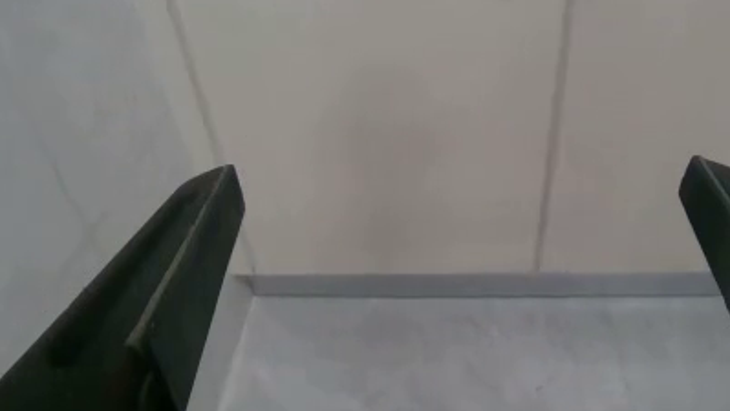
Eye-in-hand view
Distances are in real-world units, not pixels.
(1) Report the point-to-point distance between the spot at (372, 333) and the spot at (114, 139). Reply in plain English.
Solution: Somewhere around 18.4 inches.
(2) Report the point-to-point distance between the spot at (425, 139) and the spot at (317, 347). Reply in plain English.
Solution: Somewhere around 14.8 inches.
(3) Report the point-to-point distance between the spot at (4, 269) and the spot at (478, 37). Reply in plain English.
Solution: Somewhere around 18.0 inches.
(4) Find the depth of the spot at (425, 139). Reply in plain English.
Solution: Looks like 26.8 inches.
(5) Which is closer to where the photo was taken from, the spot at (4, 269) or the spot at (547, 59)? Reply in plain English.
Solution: The spot at (4, 269), by the look of it.
